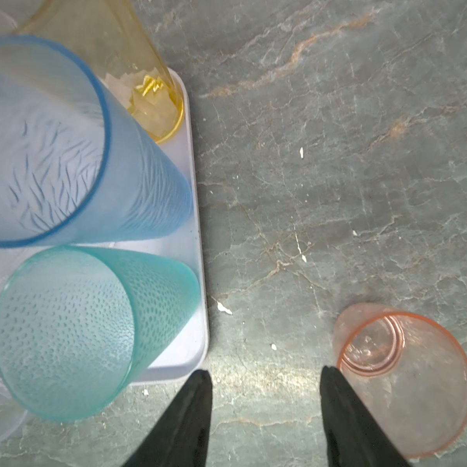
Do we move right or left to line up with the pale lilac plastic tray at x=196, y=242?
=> left
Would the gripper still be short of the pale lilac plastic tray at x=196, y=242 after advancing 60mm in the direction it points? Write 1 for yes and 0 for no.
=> 1
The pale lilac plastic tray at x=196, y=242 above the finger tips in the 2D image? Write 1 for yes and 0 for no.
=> 1
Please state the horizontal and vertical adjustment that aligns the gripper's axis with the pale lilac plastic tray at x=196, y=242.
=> left 58mm / down 27mm
